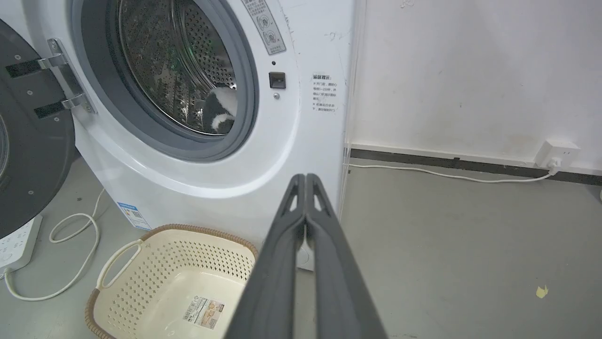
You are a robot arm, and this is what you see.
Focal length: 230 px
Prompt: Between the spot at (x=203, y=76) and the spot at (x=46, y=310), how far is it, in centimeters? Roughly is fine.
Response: 72 centimeters

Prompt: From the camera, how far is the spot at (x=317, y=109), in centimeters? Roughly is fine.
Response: That's 30 centimeters.

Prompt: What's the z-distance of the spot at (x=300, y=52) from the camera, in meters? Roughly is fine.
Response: Somewhere near 0.27 meters.

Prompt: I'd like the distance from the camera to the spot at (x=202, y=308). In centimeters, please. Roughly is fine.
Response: That's 53 centimeters.

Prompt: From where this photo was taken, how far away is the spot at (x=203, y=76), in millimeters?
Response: Somewhere near 571 millimeters.

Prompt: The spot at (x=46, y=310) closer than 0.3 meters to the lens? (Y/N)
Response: N

